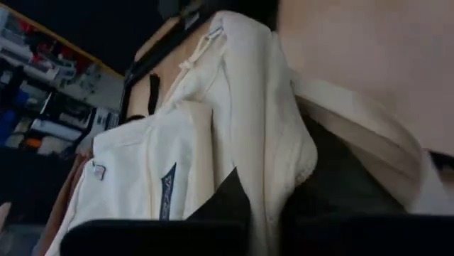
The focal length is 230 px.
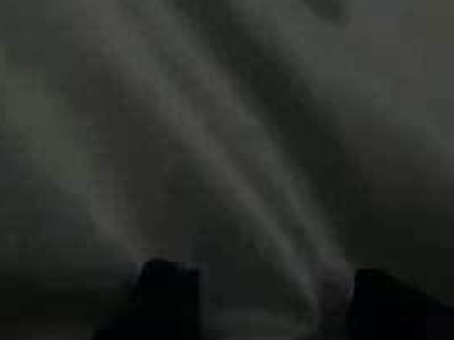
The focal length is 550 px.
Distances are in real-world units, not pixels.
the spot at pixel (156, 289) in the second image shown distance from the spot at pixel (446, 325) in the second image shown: 0.04 metres
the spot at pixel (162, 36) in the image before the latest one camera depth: 0.73 metres
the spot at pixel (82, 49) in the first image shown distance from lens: 1.39 metres
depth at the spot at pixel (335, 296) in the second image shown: 0.12 metres
